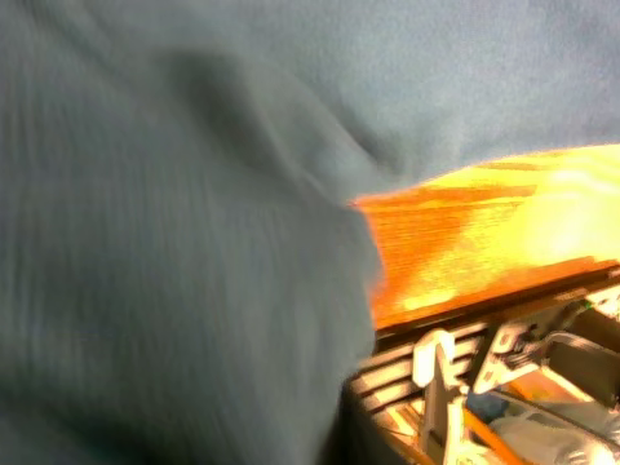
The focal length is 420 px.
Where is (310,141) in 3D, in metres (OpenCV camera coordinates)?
(0.000, -0.037, 0.169)

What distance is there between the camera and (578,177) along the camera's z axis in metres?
0.313

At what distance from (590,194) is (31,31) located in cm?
37.4

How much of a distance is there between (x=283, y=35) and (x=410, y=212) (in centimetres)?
11.8

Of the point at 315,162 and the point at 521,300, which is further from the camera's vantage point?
the point at 521,300

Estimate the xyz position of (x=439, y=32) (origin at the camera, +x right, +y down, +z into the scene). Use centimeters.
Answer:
(5.8, -9.0, 18.9)

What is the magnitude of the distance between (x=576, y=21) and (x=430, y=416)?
25.5 cm

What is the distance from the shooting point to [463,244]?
271mm

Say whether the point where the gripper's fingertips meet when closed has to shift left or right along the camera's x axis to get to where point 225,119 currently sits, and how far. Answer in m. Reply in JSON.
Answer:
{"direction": "left", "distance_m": 0.025}

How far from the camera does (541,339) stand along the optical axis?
13.09 inches

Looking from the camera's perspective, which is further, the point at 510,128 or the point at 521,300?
the point at 521,300

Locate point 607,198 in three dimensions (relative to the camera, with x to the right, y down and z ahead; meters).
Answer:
(0.247, -0.028, 0.355)

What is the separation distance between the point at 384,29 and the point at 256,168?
81mm

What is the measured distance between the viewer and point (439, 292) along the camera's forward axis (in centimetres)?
28.1

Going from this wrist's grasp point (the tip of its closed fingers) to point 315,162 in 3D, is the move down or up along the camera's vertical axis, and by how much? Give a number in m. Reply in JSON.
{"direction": "up", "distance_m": 0.063}

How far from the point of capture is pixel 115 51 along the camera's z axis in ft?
0.407

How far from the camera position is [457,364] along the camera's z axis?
0.300 m

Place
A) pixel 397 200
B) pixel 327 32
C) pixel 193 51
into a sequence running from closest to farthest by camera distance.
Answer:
1. pixel 193 51
2. pixel 327 32
3. pixel 397 200

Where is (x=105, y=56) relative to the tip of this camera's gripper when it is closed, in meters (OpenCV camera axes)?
(-0.057, -0.087, 0.028)

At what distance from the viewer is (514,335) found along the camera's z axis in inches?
12.10

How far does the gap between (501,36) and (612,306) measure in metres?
0.312

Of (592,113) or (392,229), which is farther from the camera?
(592,113)

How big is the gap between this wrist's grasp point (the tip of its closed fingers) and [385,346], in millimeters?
166

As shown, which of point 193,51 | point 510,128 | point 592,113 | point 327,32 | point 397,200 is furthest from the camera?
point 592,113

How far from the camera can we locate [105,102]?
123 mm

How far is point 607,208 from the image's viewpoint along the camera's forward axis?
363 millimetres

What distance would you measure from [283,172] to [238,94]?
3.4 centimetres
